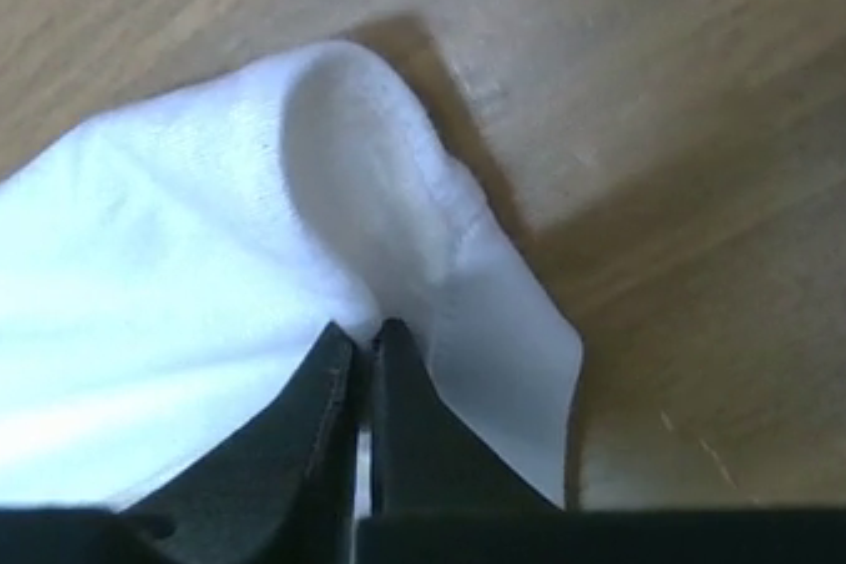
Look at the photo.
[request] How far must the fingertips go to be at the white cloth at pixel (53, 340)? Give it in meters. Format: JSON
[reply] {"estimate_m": 0.061}
